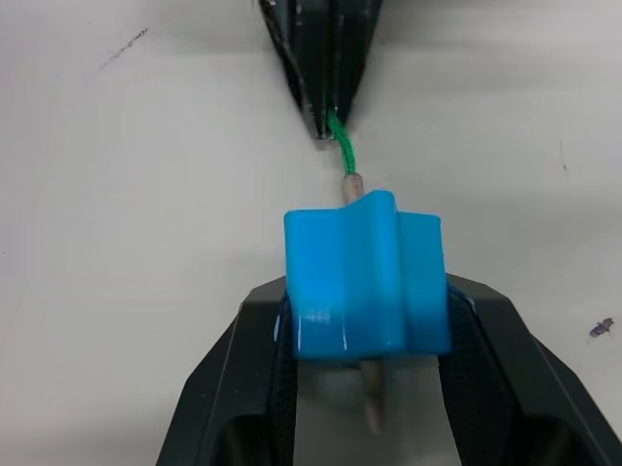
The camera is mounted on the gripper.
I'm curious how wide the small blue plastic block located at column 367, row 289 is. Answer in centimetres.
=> 3.0 centimetres.
